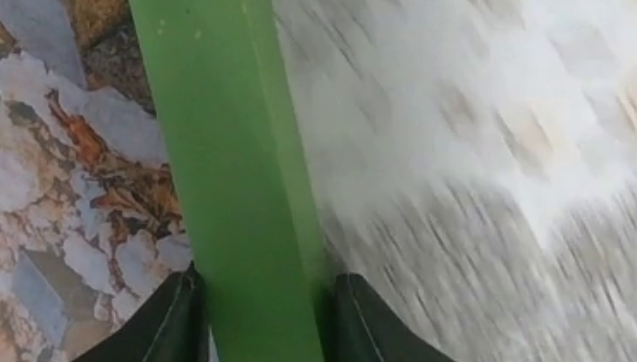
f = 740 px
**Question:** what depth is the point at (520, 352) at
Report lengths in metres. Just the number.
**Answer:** 0.149

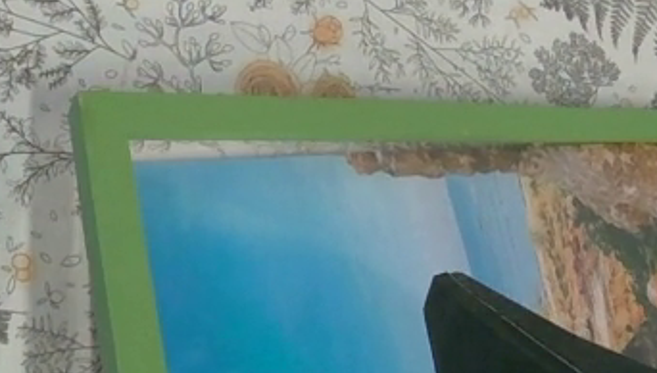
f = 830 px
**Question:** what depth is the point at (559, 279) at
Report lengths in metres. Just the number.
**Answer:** 0.513

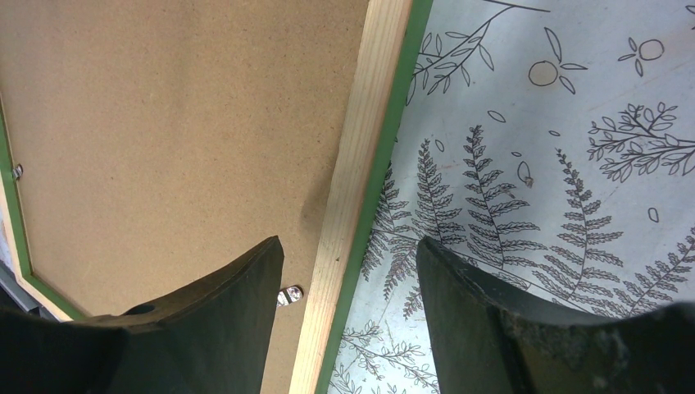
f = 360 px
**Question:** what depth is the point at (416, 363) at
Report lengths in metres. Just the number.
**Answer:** 0.171

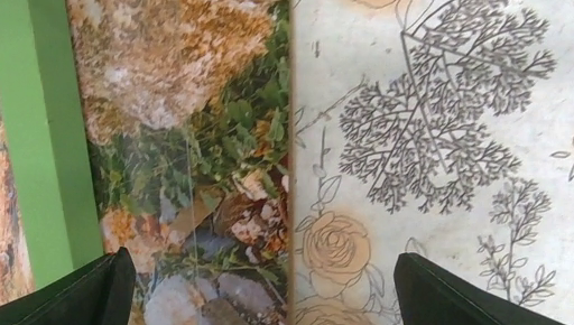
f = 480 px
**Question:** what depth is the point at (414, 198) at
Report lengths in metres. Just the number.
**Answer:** 0.172

